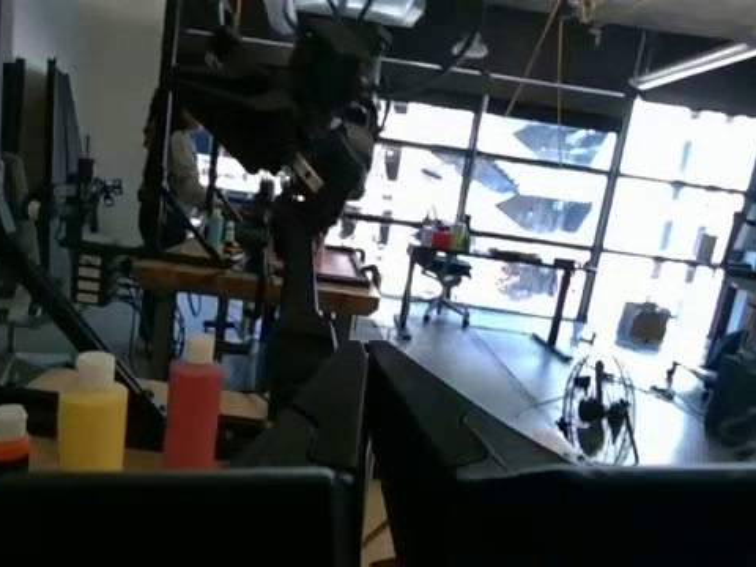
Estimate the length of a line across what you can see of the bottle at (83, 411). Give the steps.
Real span ≈ 4.7 cm
Opposite edges: (59, 411), (126, 411)
Span in pixels = 126 − 59 = 67 px
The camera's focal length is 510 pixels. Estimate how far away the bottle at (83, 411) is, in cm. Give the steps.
Distance from the camera = focal length × real span / span in pixels = 510 × 4.7 / 67 = 35.8 cm
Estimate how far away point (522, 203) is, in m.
4.480
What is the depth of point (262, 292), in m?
1.528
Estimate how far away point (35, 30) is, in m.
3.426
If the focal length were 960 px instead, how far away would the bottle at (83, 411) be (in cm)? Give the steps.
Distance from the camera = focal length × real span / span in pixels = 960 × 4.7 / 67 = 67.3 cm
